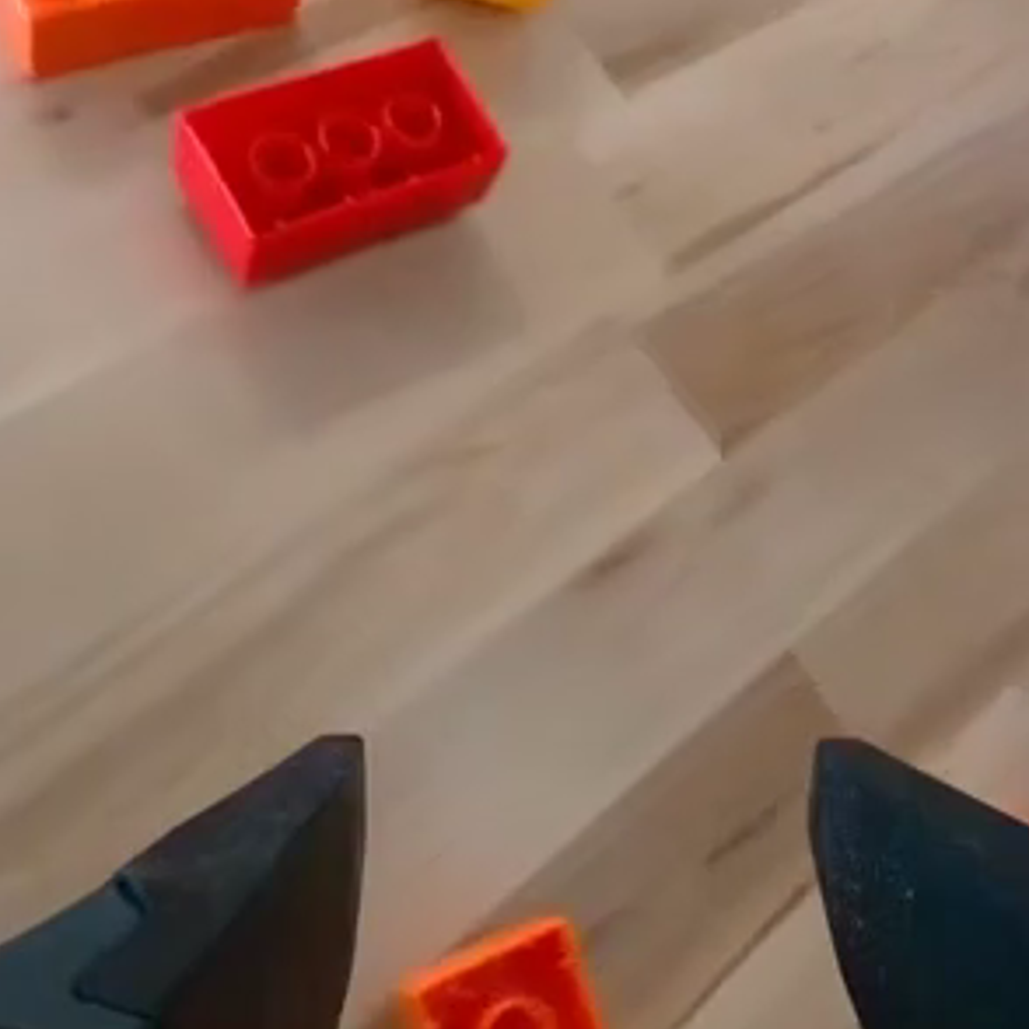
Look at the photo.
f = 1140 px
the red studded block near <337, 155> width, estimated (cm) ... 4
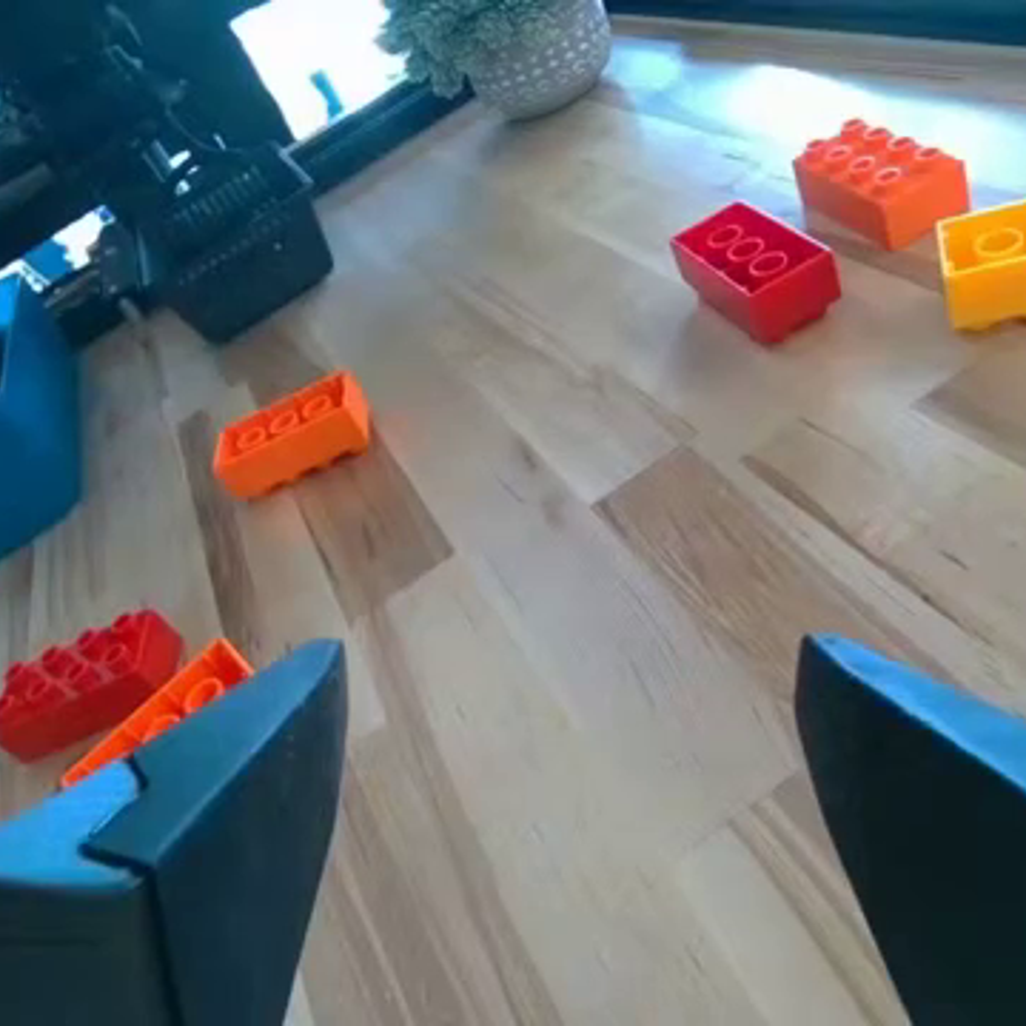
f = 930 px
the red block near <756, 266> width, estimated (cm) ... 4
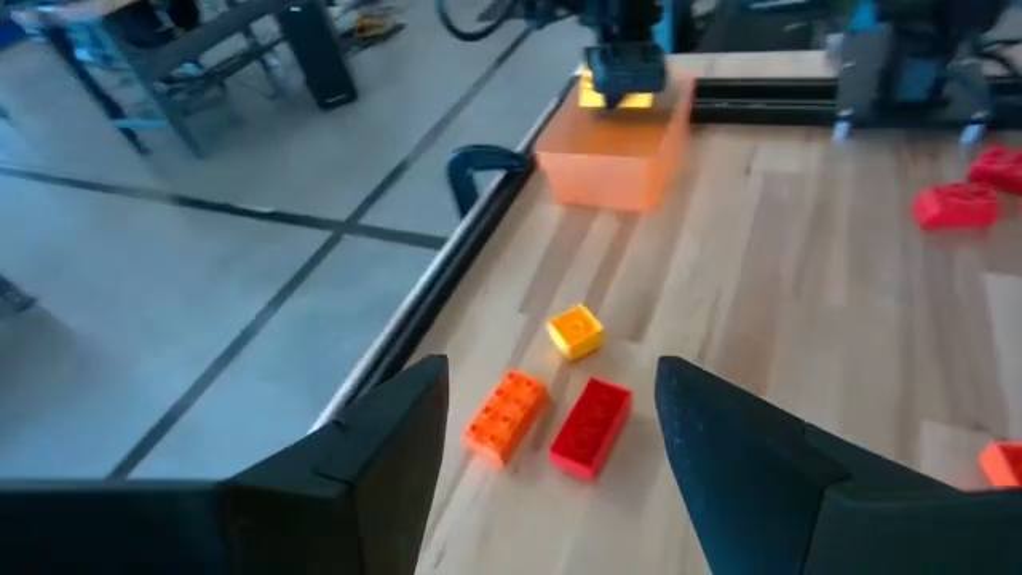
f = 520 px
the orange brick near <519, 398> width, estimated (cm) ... 3
